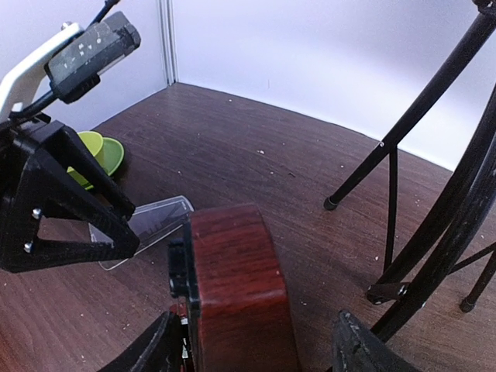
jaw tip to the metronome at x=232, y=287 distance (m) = 0.04
